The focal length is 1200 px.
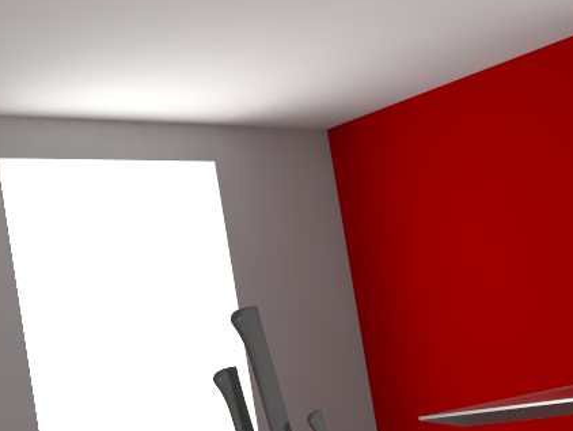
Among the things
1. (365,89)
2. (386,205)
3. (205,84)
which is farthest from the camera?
(386,205)

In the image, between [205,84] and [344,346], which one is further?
[344,346]

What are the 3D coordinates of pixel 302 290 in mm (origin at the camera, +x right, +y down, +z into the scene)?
(87, 417, 6693)

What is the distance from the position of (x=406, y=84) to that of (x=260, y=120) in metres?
0.82

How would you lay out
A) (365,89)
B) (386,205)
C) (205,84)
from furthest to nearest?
(386,205)
(365,89)
(205,84)

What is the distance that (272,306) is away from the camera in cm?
651

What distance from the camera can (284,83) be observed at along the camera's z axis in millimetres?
5900

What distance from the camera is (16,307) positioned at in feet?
17.9

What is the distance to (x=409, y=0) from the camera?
16.2 feet

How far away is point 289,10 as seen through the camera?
479 centimetres

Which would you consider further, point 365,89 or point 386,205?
point 386,205

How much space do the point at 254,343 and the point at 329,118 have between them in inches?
239

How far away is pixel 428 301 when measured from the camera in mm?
6571

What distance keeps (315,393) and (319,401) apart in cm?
5

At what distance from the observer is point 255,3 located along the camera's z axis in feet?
15.2

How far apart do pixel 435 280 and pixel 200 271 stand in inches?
50.3

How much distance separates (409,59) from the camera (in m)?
5.83

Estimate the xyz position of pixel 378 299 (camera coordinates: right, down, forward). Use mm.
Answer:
(522, 480, 6838)

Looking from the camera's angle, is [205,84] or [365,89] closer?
[205,84]

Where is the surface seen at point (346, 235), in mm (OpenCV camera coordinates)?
(351, 121, 7006)

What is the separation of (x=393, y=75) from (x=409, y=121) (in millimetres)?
606

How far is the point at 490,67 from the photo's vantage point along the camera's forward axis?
246 inches

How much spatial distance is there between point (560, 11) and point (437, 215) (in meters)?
1.45
